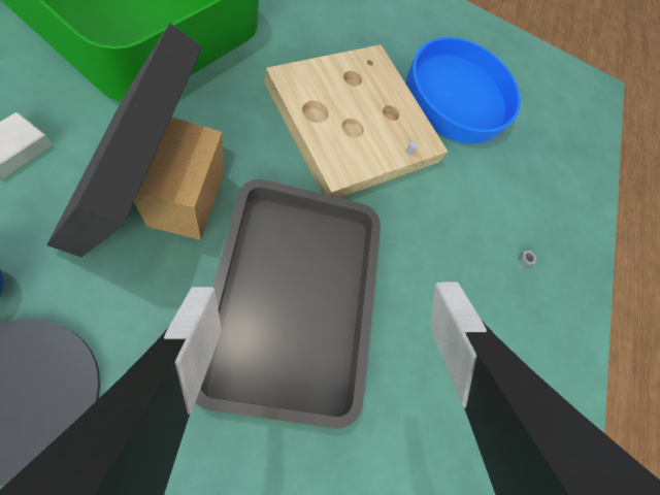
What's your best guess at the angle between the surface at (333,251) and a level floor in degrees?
roughly 0 deg
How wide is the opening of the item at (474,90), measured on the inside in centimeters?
roughly 11 cm
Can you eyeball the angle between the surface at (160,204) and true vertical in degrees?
roughly 0 deg
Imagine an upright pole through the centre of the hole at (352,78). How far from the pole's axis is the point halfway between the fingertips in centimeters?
roughly 25 cm
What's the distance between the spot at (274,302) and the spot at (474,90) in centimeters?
roughly 31 cm
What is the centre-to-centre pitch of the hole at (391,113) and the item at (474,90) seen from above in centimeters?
roughly 10 cm
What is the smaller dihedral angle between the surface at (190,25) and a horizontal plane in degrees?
roughly 90 deg
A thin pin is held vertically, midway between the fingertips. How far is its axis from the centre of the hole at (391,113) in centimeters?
roughly 23 cm
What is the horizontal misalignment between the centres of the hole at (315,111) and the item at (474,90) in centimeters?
roughly 17 cm
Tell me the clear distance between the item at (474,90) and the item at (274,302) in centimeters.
roughly 13 cm
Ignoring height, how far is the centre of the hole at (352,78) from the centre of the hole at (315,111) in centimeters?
roughly 6 cm
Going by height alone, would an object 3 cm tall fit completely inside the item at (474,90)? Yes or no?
no
